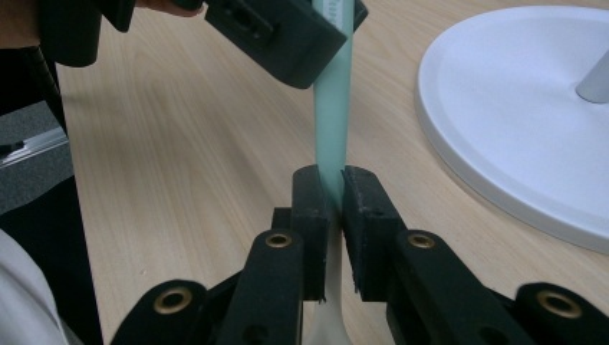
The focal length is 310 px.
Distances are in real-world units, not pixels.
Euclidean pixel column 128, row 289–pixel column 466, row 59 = 25.4 centimetres
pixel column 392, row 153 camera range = 19.1 centimetres
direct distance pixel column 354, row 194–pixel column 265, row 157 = 12.2 centimetres
